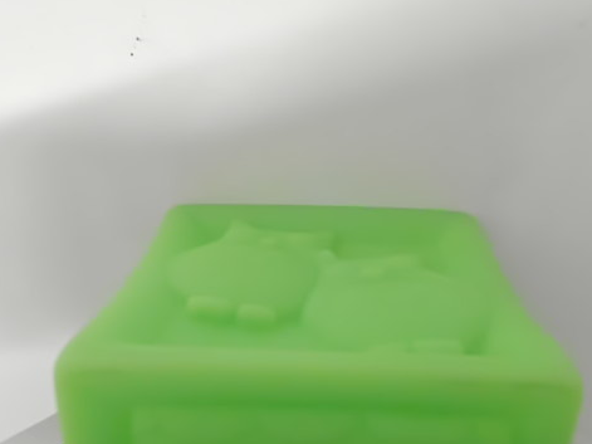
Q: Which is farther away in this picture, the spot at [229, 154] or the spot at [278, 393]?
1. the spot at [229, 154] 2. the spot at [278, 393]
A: 1.
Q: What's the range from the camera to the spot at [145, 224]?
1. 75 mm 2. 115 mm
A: 2.
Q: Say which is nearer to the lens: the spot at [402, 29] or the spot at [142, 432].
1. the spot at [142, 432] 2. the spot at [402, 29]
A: 1.
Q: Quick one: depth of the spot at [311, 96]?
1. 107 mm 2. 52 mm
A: 1.
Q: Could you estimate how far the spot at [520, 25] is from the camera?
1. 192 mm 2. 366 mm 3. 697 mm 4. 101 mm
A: 4.
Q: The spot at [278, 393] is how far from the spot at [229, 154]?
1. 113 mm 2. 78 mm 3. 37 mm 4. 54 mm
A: 4.
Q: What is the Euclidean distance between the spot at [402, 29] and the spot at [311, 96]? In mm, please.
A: 18 mm
